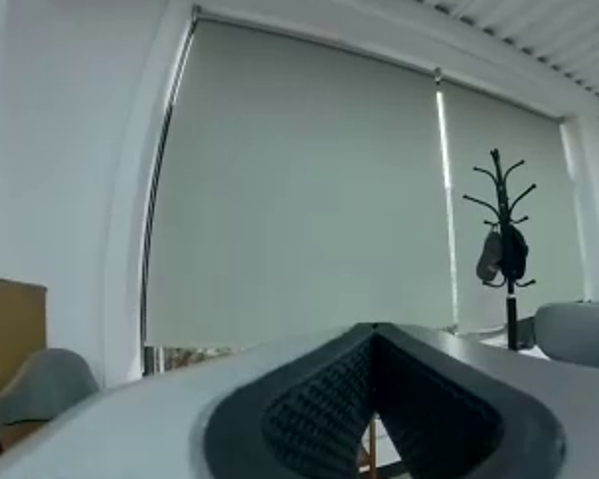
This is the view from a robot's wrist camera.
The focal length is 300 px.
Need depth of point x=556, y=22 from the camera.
Maybe 139cm.
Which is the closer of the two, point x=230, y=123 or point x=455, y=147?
Point x=230, y=123 sits closer.
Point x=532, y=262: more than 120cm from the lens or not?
yes
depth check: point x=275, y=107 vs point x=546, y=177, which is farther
Probably point x=546, y=177.
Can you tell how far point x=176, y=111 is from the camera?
I'd say 152cm.
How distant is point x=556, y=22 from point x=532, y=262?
roughly 204cm
